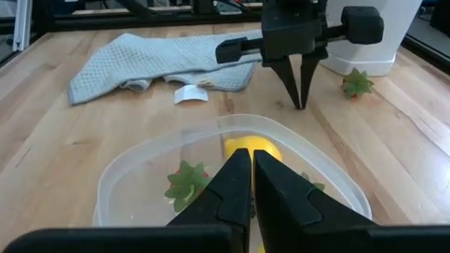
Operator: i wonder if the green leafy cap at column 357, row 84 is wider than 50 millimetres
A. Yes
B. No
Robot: B
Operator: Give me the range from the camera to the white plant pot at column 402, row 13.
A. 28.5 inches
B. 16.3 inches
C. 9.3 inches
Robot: B
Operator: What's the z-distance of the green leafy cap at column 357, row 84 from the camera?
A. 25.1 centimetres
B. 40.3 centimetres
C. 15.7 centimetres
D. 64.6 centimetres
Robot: B
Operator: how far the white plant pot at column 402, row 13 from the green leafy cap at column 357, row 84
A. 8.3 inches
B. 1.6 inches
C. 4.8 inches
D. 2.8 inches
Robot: C
